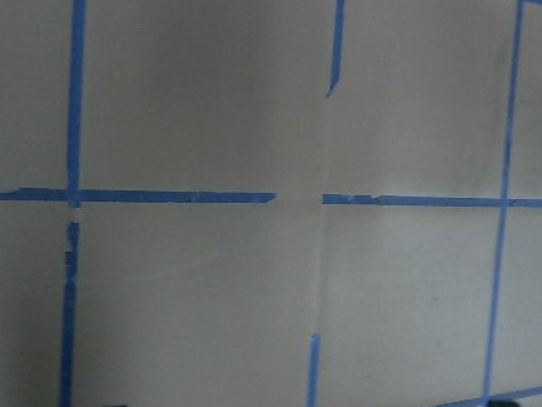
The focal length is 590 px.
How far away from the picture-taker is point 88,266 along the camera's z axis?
1.599 feet

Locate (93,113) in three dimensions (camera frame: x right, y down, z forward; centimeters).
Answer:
(-14.6, -7.4, 47.9)

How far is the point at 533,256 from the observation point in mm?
721

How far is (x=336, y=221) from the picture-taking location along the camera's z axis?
59.1cm

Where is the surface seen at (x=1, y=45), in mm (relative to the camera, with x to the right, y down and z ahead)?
(-205, -120, 444)

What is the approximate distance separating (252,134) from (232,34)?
91 mm

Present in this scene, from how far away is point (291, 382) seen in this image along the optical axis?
23.01 inches

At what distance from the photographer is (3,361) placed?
0.465 metres

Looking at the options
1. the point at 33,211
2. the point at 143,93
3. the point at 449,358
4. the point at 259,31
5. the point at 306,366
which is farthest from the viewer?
the point at 449,358

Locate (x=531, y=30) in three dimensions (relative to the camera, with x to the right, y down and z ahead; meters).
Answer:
(0.302, -0.201, 0.682)

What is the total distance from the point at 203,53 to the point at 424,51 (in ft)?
0.808

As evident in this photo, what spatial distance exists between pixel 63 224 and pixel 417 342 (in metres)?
0.401

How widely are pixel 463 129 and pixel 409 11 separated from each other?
144mm

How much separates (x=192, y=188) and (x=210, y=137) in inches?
1.93

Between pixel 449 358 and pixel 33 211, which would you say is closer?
pixel 33 211

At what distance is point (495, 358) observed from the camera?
70.9cm

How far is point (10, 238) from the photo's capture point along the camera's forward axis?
0.459 m

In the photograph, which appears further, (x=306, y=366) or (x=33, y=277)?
(x=306, y=366)

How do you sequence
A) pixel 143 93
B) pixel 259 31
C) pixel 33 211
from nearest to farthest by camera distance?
1. pixel 33 211
2. pixel 143 93
3. pixel 259 31

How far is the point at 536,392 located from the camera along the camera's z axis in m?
0.749

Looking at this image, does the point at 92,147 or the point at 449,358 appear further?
the point at 449,358

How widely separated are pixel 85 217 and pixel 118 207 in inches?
1.10

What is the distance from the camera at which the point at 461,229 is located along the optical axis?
0.666 meters
